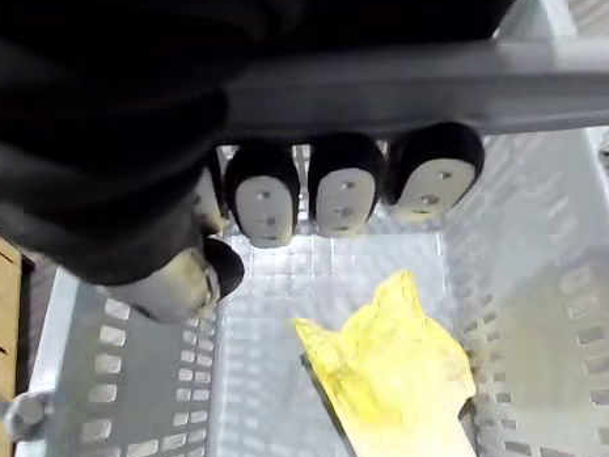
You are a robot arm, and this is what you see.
Question: Is the yellow-and-white leafy vegetable located at column 406, row 406 at less than 8 inches from the camera? (yes/no)
Answer: no

Question: What distance separates the basket handle located at column 406, row 83 from the camera? (Unit: inches)
Answer: 2.9

Question: From the camera's point of view, which is nearer: the spot at pixel column 605, row 362 or the spot at pixel column 326, row 173?
Answer: spot at pixel column 326, row 173

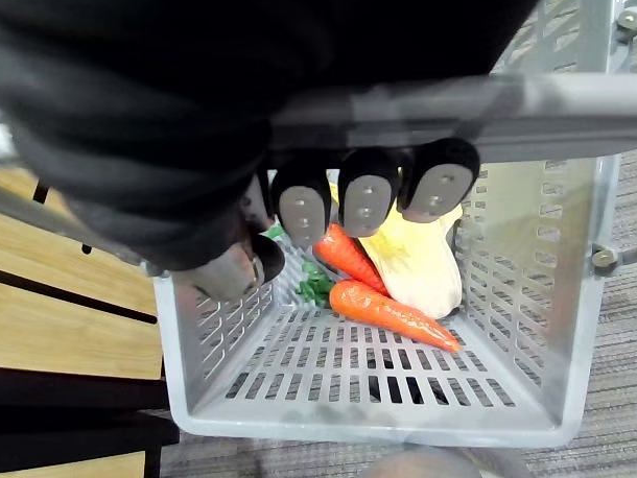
Question: Is the basket located at column 375, row 417 at less than 13 inches from the camera? (yes/no)
Answer: yes

Question: What distance separates the spot at pixel column 214, row 265 from the camera? (Unit: inches)
Answer: 3.1

Question: From the camera's point of view, which is nearer: the spot at pixel column 148, row 428 or the spot at pixel column 348, row 158?
Answer: spot at pixel column 348, row 158

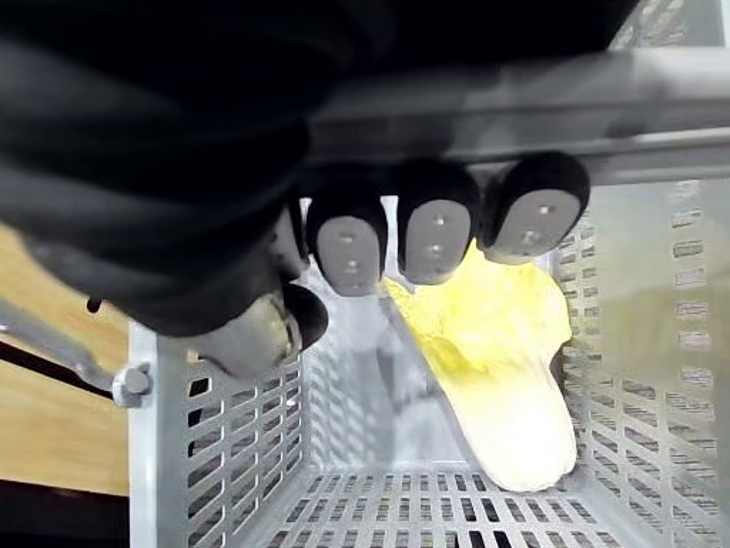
Question: Is the grey slotted basket located at column 228, row 463 at less than 5 inches from the camera? (yes/no)
Answer: no

Question: What distance separates the spot at pixel column 425, row 477 from the camera? (Unit: inches)
Answer: 12.4

